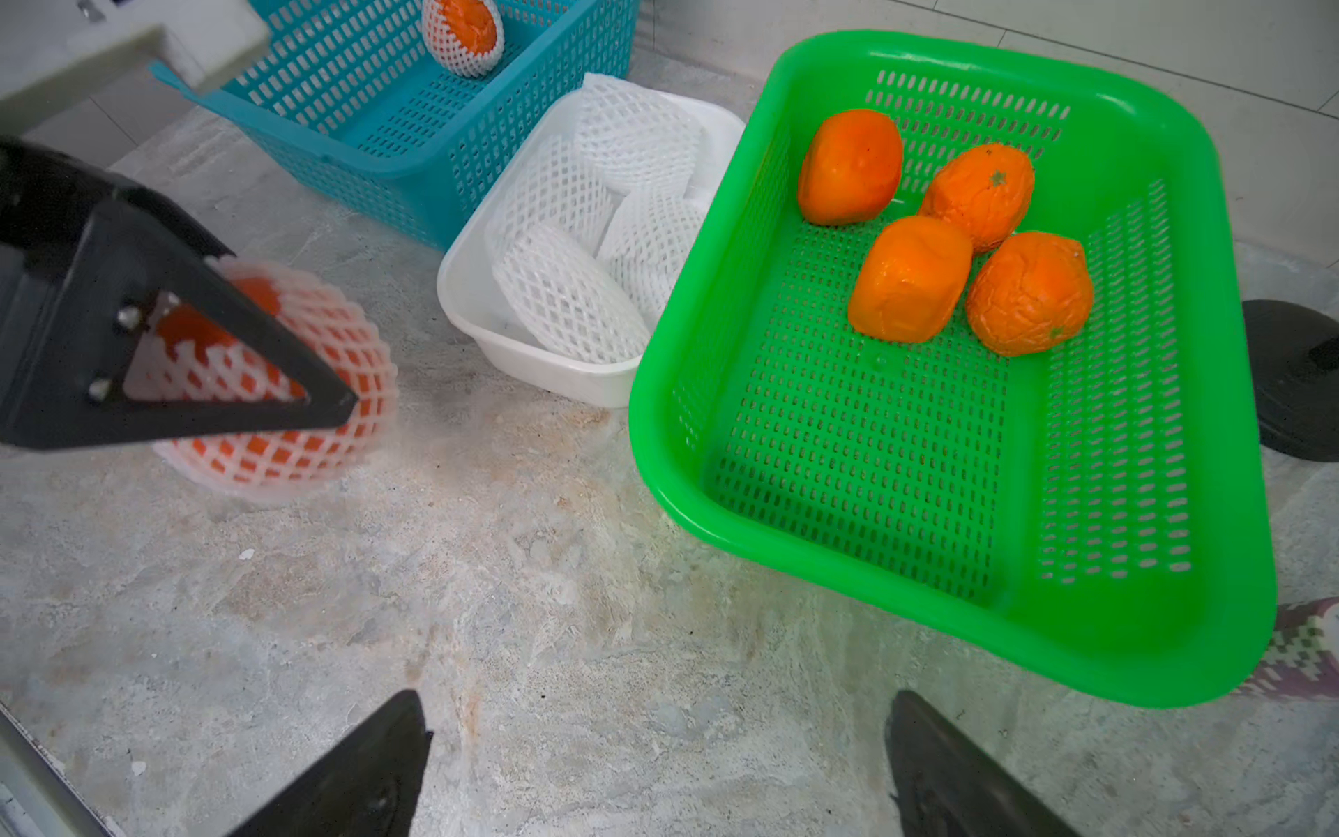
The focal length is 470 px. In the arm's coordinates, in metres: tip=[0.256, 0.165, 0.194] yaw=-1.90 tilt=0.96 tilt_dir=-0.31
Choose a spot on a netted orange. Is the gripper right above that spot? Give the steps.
Netted orange: pixel (305, 434)
Going straight down, the gripper lands at: (661, 714)
Gap right in the image ≈ -0.138 m
Gap up in the image ≈ 0.089 m
Image right, in the arm's axes = (cos(yaw), sin(yaw)) = (cos(-1.90), sin(-1.90)) = (-0.323, -0.946)
Image up, in the arm's axes = (-sin(yaw), cos(yaw)) = (0.946, -0.323)
Move = gap right × image right + gap up × image up = -0.138 × (-0.323, -0.946) + 0.089 × (0.946, -0.323) = (0.129, 0.102) m
Target = tip + move = (0.256, 0.165) + (0.129, 0.102) = (0.385, 0.267) m
Distance to move = √(0.129² + 0.102²) = 0.164 m
Lined up (within 0.02 m)? 0.164 ≥ 0.02, so no
